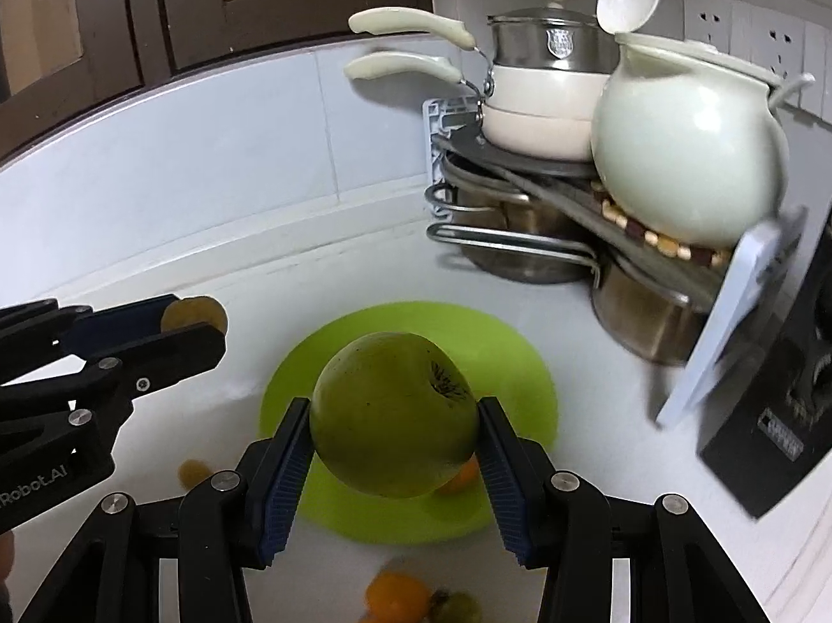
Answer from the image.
Which one is less deep in the scene, the green plate or the green apple near (393, 412)?
Comparing how far the green plate and the green apple near (393, 412) are from the camera, the nearer is the green apple.

narrower than 20mm, the green apple near (393, 412)? (yes/no)
no

